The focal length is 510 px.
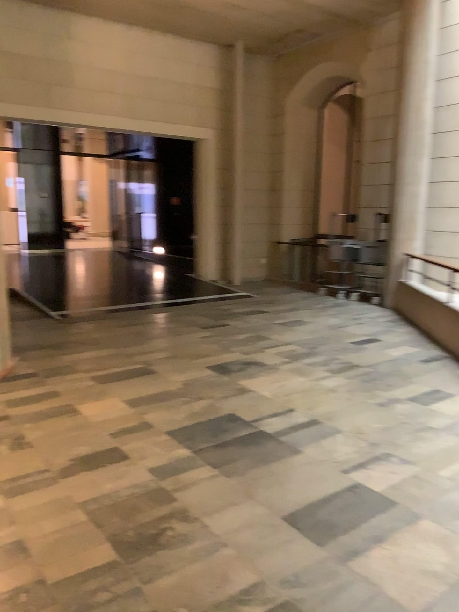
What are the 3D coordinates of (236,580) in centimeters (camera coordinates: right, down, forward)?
(3, 115, 212)

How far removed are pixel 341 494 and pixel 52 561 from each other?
1.48 meters

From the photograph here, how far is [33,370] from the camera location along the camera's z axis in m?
4.74

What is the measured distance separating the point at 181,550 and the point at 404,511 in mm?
1154

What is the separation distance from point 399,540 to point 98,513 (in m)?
1.47

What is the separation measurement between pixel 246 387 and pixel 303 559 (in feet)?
7.33

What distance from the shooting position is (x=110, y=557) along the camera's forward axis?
7.45 ft

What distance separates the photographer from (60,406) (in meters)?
3.95

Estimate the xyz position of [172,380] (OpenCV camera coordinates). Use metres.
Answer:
(-0.53, 0.69, 4.61)

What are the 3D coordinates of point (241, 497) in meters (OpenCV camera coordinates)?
(0.06, 1.04, 2.74)

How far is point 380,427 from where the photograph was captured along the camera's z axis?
363 cm

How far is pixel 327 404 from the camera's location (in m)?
4.07

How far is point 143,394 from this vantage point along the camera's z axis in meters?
4.25

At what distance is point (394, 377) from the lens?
468 centimetres

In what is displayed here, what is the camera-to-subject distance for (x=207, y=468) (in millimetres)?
3045

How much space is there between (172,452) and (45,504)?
84 cm

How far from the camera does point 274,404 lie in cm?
407
